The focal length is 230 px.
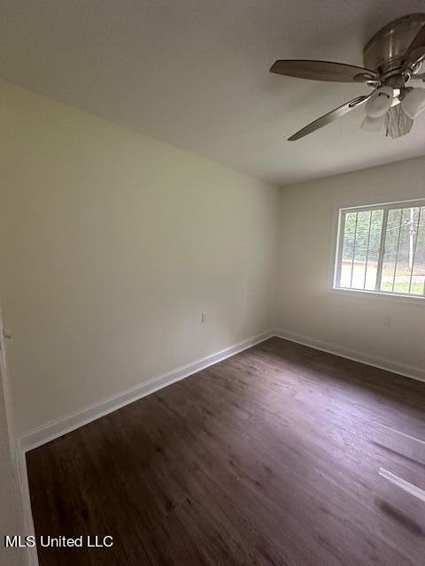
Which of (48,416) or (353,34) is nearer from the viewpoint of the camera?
(353,34)

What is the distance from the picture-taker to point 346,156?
7.96ft

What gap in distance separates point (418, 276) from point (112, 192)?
3.30m

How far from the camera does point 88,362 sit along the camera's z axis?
6.11 feet

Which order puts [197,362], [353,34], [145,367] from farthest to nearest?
[197,362], [145,367], [353,34]

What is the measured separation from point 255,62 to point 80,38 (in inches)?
34.3

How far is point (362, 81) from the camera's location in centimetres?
111

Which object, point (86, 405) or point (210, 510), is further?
point (86, 405)

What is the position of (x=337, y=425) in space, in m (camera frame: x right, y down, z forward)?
(1.02, 1.17, 1.88)

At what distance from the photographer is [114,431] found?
70.8 inches

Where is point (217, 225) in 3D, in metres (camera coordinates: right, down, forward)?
(0.06, -0.68, 2.71)

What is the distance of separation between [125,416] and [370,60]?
9.30ft

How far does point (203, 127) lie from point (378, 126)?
1.22 meters

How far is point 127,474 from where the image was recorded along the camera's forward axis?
57.2 inches

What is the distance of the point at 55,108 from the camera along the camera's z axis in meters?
1.54

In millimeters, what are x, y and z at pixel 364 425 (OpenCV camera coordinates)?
(1240, 1168, 1875)

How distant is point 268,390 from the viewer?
2.33m

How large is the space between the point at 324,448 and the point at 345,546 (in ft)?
1.90

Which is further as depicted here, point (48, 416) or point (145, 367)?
point (145, 367)

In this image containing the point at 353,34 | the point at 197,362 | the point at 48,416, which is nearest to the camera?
the point at 353,34

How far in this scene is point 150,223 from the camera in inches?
82.7

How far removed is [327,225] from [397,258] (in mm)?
910

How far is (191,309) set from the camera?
2574 millimetres
